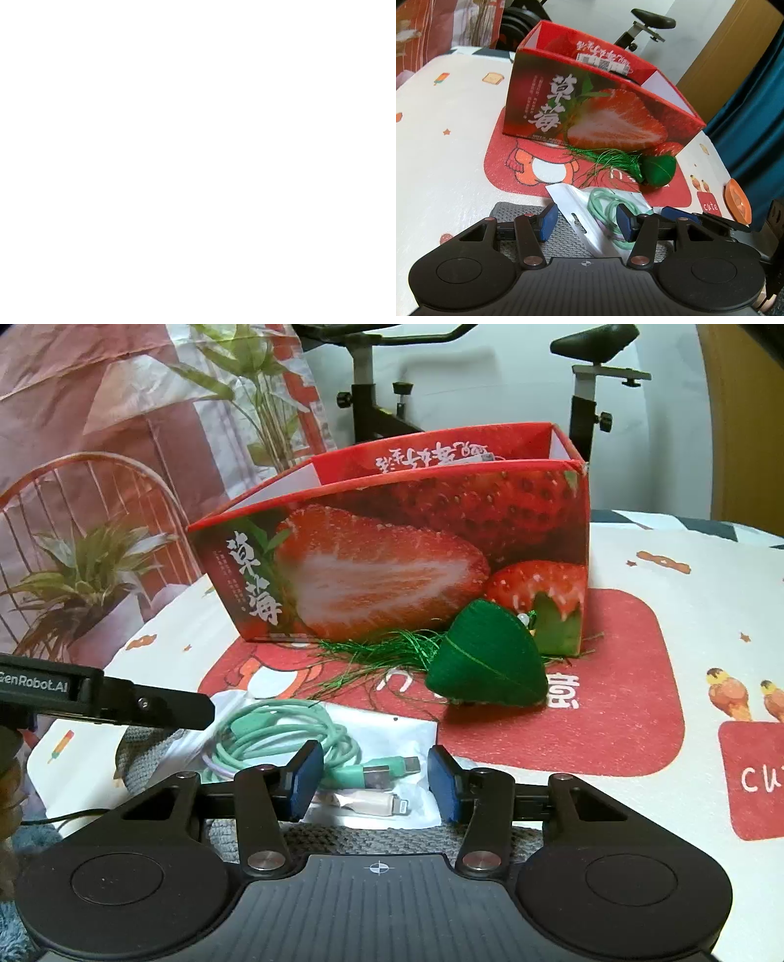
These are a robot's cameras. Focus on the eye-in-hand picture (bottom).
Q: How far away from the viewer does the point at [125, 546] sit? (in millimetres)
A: Approximately 440 mm.
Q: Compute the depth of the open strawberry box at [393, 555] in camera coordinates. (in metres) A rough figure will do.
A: Its depth is about 0.22 m.
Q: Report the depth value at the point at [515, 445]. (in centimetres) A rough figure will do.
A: Estimated at 32 cm.
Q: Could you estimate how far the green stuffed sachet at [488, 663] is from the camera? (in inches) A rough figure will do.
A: Looks like 7 in.
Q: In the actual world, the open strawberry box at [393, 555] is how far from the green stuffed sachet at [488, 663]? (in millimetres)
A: Close to 94 mm.
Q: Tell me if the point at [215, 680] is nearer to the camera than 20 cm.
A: nope
